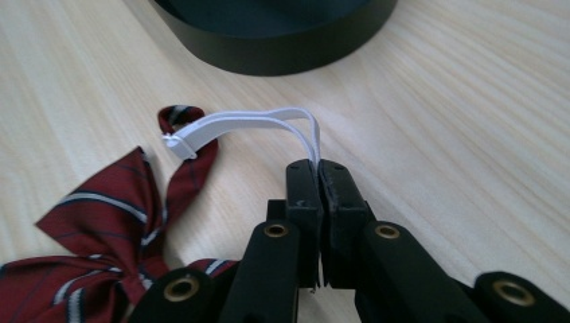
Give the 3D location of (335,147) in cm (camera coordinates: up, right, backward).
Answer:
(0.7, 2.5, -14.3)

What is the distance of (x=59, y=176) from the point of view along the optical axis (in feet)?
0.50

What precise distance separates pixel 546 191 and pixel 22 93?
282 mm

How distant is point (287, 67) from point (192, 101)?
2.16 inches

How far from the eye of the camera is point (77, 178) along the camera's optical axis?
15.2 cm

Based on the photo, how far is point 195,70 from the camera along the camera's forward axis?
0.17 meters

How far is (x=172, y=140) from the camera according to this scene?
12.8cm

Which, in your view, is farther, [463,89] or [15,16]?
[15,16]

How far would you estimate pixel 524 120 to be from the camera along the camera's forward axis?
138 millimetres

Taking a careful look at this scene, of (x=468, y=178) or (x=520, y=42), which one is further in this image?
(x=520, y=42)

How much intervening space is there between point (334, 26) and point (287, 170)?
0.261 feet

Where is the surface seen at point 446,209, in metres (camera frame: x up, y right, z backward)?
(-0.021, 0.071, -0.127)

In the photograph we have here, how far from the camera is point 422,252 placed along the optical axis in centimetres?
6.2

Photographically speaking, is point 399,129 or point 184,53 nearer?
point 399,129

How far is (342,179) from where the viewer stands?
8.9 cm

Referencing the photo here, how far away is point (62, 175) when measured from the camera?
153mm

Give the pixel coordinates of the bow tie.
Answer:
(113, 222)

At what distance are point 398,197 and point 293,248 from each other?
83 mm
